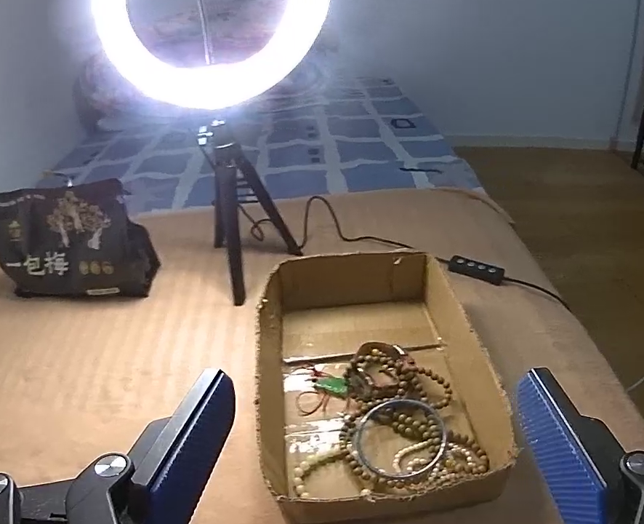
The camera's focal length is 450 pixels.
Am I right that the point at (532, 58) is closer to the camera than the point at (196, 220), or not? no
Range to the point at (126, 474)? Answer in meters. approximately 0.076 m
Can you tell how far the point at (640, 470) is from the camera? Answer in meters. approximately 0.064 m
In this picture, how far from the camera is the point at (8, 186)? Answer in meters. approximately 0.830 m
